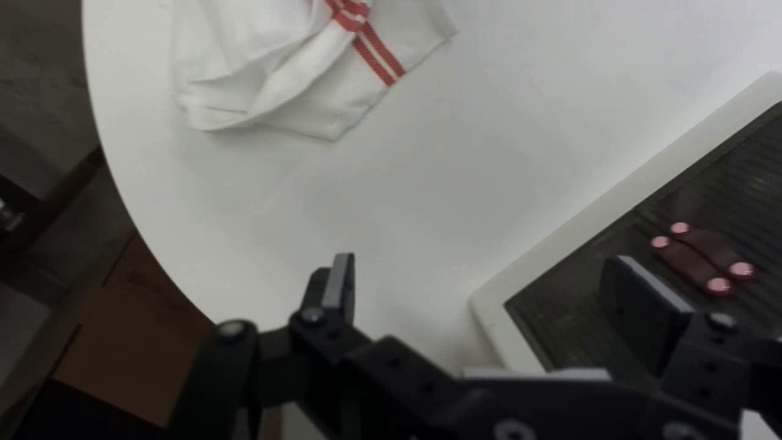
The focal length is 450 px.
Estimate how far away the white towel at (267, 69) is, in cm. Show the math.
Physical size ≈ 21.4 cm
Edges: (174, 69), (409, 69)
Size in the image = 409 - 174 = 235 px
Depth = focal length × physical size / size in the image = 450 × 21.4 / 235 = 41.0 cm
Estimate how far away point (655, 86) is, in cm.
49.9
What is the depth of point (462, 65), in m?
0.45
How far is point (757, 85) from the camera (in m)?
0.52
